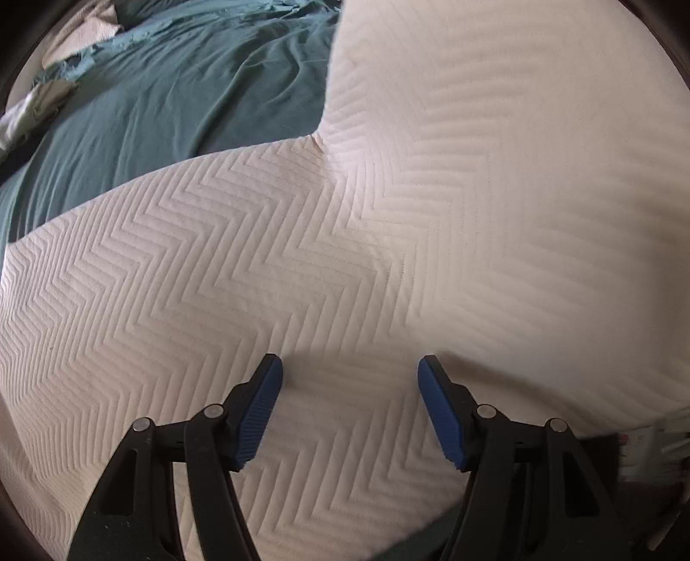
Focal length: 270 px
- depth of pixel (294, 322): 11.1cm.
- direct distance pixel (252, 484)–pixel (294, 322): 7.3cm.
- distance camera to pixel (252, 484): 7.9cm.
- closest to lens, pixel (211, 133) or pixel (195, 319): Pixel (195, 319).
